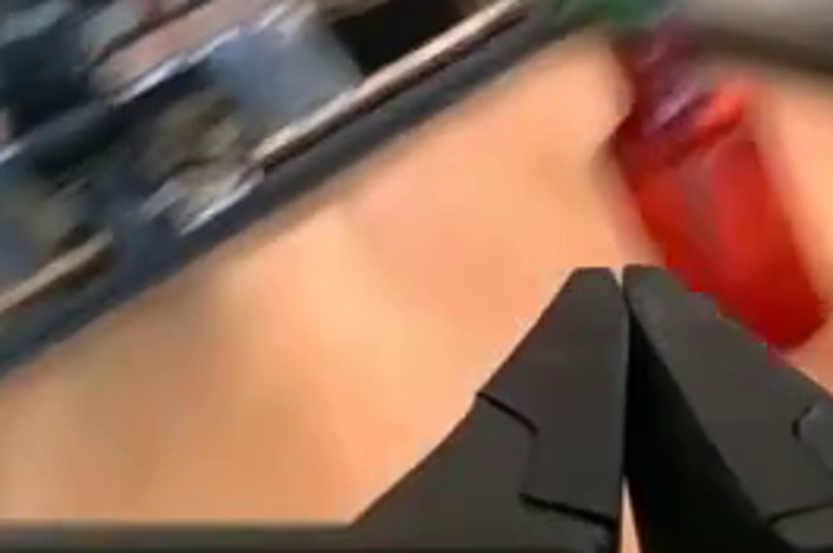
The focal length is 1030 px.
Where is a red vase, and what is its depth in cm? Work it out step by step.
Pixel: (721, 221)
Edge pixels: (635, 220), (774, 170)
Apparent size = √((774 − 635)² + (220 − 170)²) = 148 px
Real size ≈ 5.2 cm
Distance from the camera = focal length × real size ÷ apparent size = 1030 × 5.2 ÷ 148 = 36.2 cm
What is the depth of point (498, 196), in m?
0.613
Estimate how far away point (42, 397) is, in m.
0.661
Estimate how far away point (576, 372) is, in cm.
7.9
